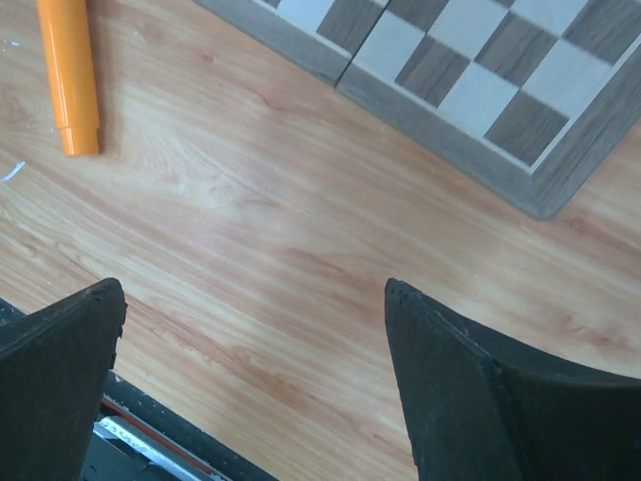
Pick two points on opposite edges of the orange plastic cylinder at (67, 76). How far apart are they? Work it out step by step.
True size ~ 3.2 cm
Opposite edges: (49, 79), (93, 73)
Apparent size = sqrt((93 - 49)**2 + (79 - 73)**2) = 44 px
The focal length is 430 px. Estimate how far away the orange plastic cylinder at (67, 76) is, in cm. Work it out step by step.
Depth = focal length * true size / apparent size = 430 * 3.2 / 44 = 31.3 cm
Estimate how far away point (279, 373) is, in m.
0.317
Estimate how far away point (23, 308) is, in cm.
38.1
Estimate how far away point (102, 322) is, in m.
0.128
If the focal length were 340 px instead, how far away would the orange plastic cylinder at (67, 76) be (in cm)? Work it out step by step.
Depth = focal length * true size / apparent size = 340 * 3.2 / 44 = 24.7 cm
